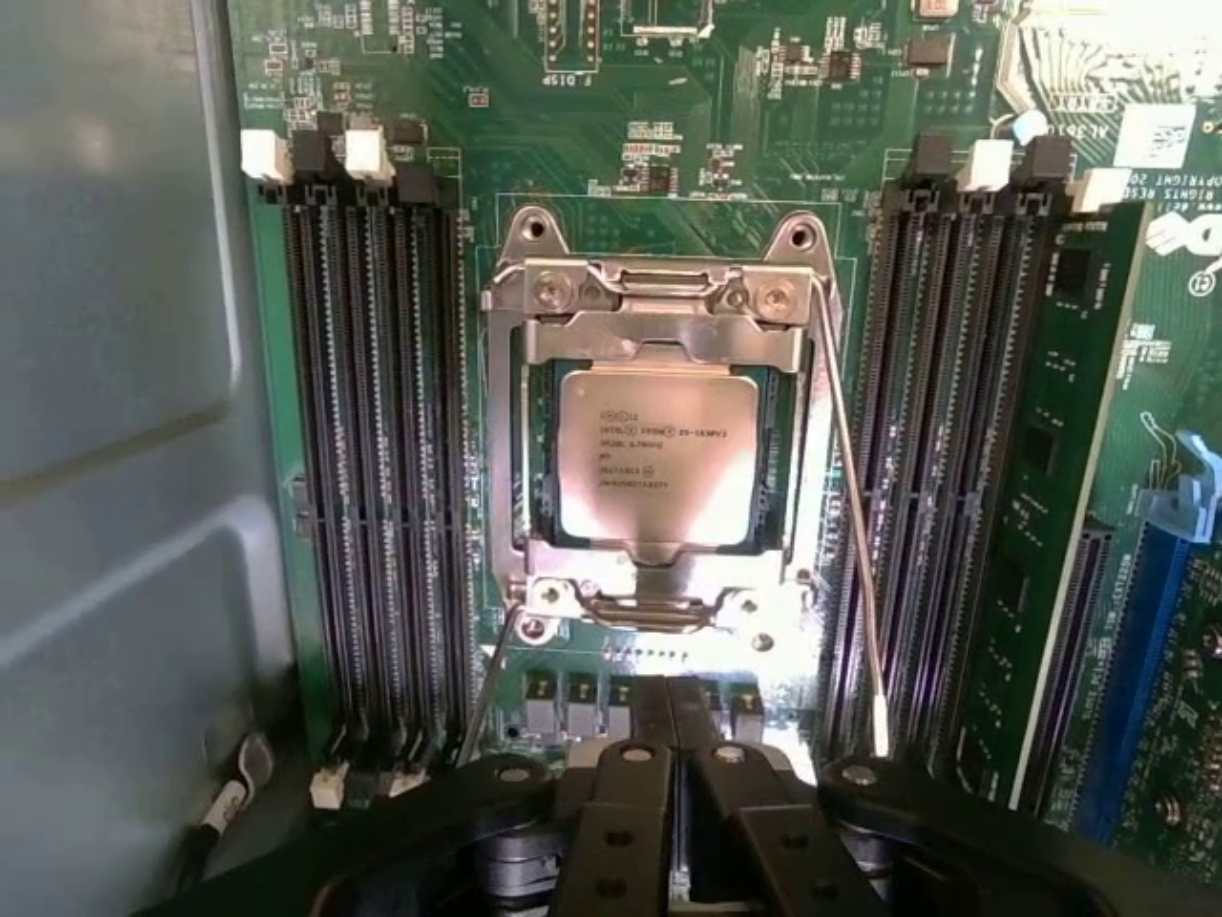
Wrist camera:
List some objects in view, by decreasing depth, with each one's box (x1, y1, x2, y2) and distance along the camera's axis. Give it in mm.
- silver CPU processor: [558, 357, 760, 564], 164 mm
- black memory slot: [1018, 520, 1113, 818], 162 mm
- black memory slot: [283, 204, 357, 724], 158 mm
- metal CPU socket bracket: [481, 206, 842, 632], 156 mm
- black memory slot: [938, 193, 1060, 753], 152 mm
- green motherboard: [229, 0, 1222, 879], 151 mm

